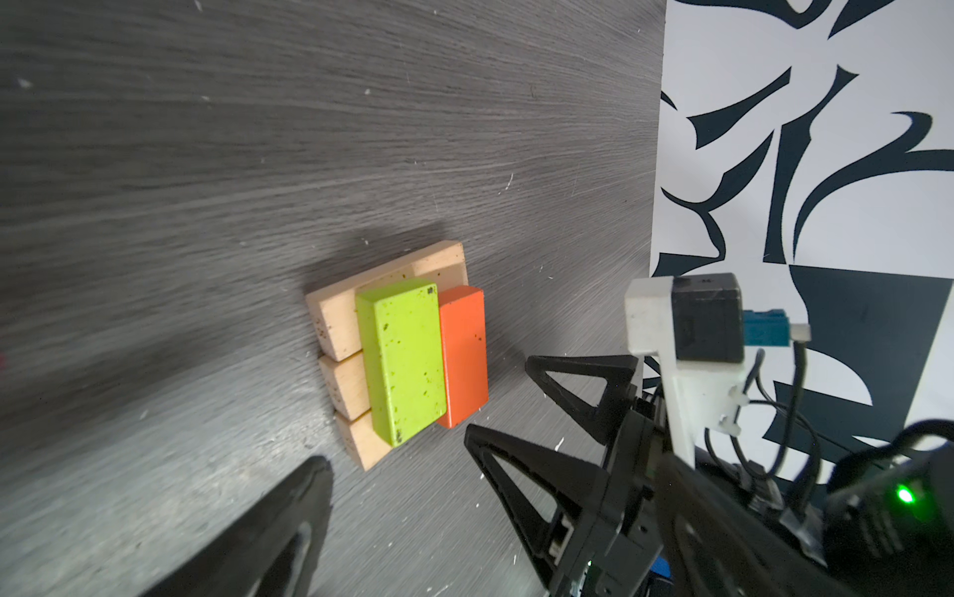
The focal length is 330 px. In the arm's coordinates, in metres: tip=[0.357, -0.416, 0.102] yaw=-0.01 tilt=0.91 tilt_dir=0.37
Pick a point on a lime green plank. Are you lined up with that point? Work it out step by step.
Lime green plank: pixel (405, 362)
Spot straight below the gripper: (362, 401)
Error right in the picture ~ 0.013 m
Error up in the picture ~ 0.014 m
Picture right, in the arm's axes = (cos(yaw), sin(yaw)) = (cos(-0.01), sin(-0.01)) = (1.000, -0.010)
Picture up, in the arm's axes = (-sin(yaw), cos(yaw)) = (0.010, 1.000)
Move = error right * picture right + error up * picture up = 0.013 * (1.000, -0.010) + 0.014 * (0.010, 1.000) = (0.013, 0.014) m
New position = tip + move = (0.357, -0.416) + (0.013, 0.014) = (0.370, -0.402) m
Distance to move = sqrt(0.013**2 + 0.014**2) = 0.019 m
Lined up (within 0.02 m)? 0.019 < 0.02, so yes
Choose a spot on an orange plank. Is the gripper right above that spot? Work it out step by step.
Orange plank: pixel (463, 356)
Spot straight below the gripper: (362, 401)
Error right in the picture ~ 0.046 m
Error up in the picture ~ 0.007 m
Picture right, in the arm's axes = (cos(yaw), sin(yaw)) = (cos(-0.01), sin(-0.01)) = (1.000, -0.010)
Picture up, in the arm's axes = (-sin(yaw), cos(yaw)) = (0.010, 1.000)
Move = error right * picture right + error up * picture up = 0.046 * (1.000, -0.010) + 0.007 * (0.010, 1.000) = (0.046, 0.007) m
New position = tip + move = (0.357, -0.416) + (0.046, 0.007) = (0.403, -0.409) m
Distance to move = sqrt(0.046**2 + 0.007**2) = 0.047 m
Lined up (within 0.02 m)? 0.047 >= 0.02, so no
